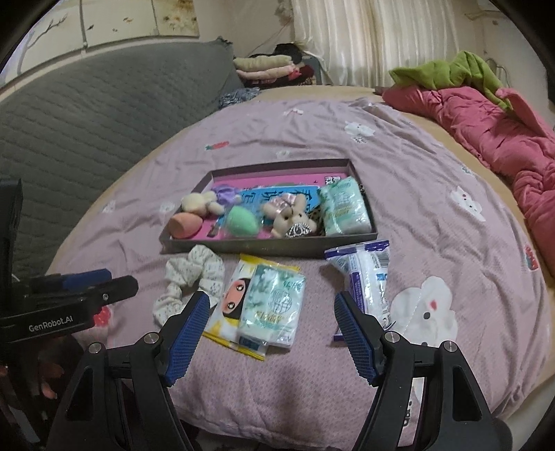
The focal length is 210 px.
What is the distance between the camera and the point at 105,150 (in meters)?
0.53

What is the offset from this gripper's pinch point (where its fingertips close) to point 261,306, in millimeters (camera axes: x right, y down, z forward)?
(-13, 28, 65)

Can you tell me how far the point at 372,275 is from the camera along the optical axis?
192 mm

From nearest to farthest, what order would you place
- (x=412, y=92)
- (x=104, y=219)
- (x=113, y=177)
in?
(x=104, y=219) < (x=113, y=177) < (x=412, y=92)

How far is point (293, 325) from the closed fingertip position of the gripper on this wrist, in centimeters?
7.6

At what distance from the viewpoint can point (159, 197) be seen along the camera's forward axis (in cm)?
43.5

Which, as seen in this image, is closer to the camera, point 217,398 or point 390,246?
point 217,398

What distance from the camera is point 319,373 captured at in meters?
0.17

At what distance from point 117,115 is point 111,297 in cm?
81.1

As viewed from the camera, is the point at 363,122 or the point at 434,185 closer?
the point at 434,185

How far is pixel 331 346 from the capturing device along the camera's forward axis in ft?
0.60

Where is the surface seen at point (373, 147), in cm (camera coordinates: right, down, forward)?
(24.0, -21.8, 44.5)

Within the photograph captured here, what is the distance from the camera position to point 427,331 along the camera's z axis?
16.1 cm

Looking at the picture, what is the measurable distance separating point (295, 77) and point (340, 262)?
1.90 meters

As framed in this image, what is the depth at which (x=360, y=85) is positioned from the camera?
6.614 ft

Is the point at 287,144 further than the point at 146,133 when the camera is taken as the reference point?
No

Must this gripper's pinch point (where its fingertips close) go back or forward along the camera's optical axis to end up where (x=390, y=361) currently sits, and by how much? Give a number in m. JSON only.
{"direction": "back", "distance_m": 0.070}

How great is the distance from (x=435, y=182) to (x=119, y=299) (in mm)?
516

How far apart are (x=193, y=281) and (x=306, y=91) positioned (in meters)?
1.45

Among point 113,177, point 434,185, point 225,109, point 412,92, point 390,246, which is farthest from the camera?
point 225,109

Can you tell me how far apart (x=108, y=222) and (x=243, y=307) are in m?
0.41

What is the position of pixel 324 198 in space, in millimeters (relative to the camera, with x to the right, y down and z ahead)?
(64, -49, 260)

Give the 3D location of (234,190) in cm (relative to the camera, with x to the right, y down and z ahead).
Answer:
(-6.9, -8.3, 36.5)

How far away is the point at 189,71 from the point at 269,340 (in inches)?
54.18

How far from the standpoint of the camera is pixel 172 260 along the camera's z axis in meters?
0.25

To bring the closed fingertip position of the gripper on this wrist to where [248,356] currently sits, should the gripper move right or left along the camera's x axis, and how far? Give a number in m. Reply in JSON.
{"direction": "left", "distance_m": 0.026}

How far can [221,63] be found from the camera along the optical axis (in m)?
1.18
